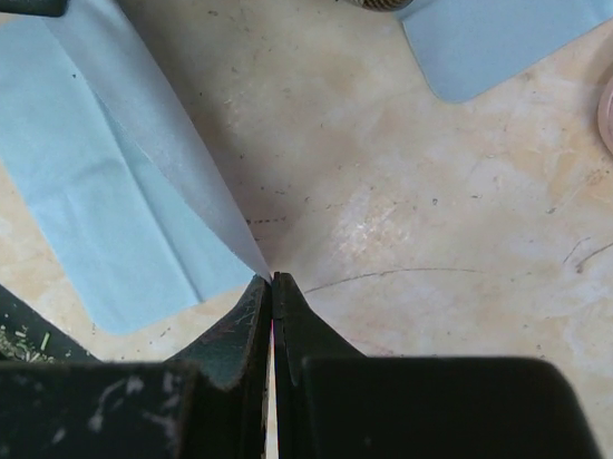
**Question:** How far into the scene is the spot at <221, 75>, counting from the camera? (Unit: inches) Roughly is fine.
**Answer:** 7

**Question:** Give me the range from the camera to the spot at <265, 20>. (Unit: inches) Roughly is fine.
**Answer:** 7

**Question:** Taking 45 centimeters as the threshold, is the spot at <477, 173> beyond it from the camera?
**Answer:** no

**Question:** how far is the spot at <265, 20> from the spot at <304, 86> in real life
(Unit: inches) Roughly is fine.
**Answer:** 1

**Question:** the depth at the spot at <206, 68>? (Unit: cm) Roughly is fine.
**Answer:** 17

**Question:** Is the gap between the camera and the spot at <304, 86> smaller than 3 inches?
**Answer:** no

